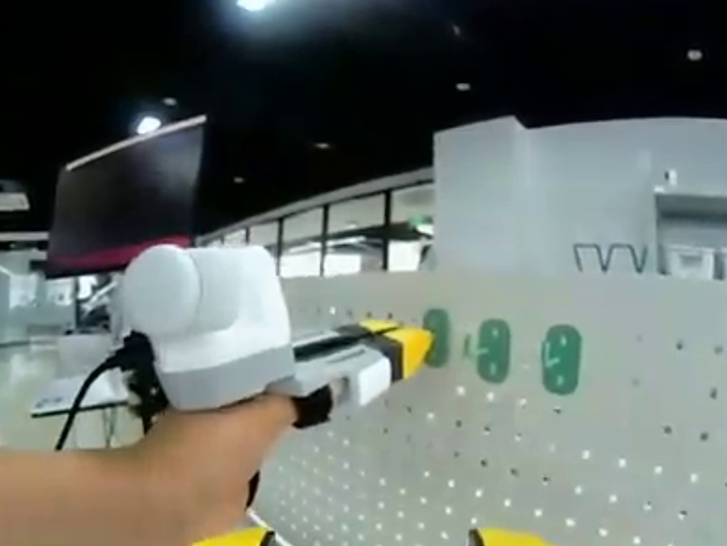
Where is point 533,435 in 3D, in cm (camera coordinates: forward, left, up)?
(23.1, -11.7, -10.6)

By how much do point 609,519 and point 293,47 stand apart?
283.3 centimetres

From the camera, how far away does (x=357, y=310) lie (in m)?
0.370

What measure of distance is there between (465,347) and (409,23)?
8.022ft

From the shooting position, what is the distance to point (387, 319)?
1.119 feet

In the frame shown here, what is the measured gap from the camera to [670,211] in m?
1.784

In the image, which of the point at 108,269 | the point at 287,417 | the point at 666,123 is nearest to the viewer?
the point at 287,417

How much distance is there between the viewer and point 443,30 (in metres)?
2.115

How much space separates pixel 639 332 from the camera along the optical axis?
0.626 feet

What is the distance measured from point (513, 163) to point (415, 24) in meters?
1.223

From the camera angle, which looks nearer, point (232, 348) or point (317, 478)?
point (232, 348)

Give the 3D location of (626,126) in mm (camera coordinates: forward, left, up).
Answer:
(2223, -1833, 1155)

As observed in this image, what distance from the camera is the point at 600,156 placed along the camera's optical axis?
2374 mm

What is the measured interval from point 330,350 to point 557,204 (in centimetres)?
283.3

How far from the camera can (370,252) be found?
447.1 cm

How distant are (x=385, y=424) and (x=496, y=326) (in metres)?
0.141

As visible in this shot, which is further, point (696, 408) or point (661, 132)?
point (661, 132)

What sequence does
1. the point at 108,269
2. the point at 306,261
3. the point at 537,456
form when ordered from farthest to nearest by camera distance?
the point at 306,261
the point at 108,269
the point at 537,456

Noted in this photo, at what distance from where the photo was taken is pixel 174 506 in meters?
0.139

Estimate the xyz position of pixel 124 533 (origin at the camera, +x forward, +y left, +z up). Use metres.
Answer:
(0.119, 0.107, -0.107)

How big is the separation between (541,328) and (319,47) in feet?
8.804

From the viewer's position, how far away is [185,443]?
0.503 feet

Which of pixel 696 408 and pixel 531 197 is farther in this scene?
pixel 531 197
